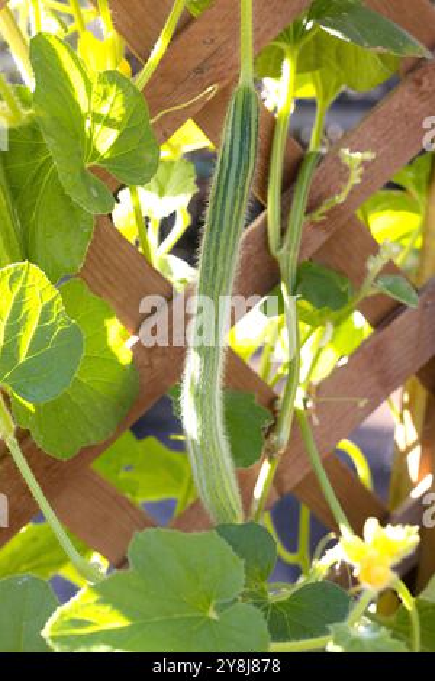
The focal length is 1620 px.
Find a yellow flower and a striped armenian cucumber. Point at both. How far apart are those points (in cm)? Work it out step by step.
Yellow flower: at (377, 551), depth ≈ 83.8 cm
Striped armenian cucumber: at (216, 313), depth ≈ 101.8 cm
Offset in the image plane ≈ 15.1 cm
Depth offset = 101.8 - 83.8 = 18.0 cm
Distance = sqrt(offset in the image plane^2 + depth offset^2) = sqrt(15.1^2 + 18.0^2) = 23.5 cm
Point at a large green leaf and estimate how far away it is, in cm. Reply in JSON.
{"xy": [166, 602], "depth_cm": 86.8}
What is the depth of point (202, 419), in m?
1.016
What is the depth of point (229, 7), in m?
1.128
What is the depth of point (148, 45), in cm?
112.7
